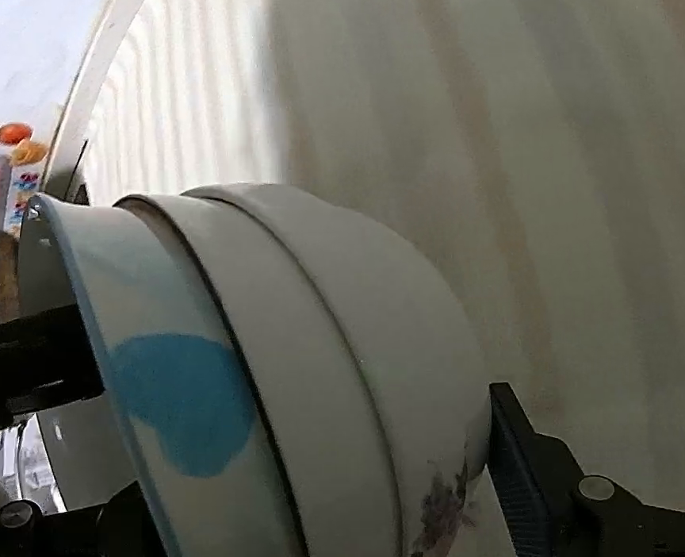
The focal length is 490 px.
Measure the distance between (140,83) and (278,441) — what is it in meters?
0.432

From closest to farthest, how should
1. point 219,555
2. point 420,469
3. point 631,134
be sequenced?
point 219,555, point 420,469, point 631,134

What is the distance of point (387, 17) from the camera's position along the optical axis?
0.605ft

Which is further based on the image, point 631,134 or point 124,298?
point 631,134

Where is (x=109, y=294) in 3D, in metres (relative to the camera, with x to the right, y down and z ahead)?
(-0.034, 0.003, 0.067)

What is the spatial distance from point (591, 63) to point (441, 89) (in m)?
0.059

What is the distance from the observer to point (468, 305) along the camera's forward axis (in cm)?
17.1

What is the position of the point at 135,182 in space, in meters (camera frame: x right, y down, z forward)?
(-0.194, -0.088, 0.424)

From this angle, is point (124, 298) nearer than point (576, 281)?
Yes

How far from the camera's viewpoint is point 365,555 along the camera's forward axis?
76mm

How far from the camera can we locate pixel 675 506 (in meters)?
0.115

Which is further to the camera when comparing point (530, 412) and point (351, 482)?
point (530, 412)

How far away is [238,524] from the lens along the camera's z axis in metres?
0.063

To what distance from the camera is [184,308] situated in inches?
2.84

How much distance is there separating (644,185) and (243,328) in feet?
0.381

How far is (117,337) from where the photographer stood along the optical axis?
0.064m

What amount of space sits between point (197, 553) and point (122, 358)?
0.029 meters

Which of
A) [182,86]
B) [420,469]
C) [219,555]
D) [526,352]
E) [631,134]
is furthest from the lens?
[182,86]

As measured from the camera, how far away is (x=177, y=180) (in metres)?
0.345

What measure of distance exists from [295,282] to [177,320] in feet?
0.074

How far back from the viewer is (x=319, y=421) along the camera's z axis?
0.242ft

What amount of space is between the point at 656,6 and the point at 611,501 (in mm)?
133

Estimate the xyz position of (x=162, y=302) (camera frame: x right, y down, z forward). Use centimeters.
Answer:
(-2.7, 0.4, 7.1)
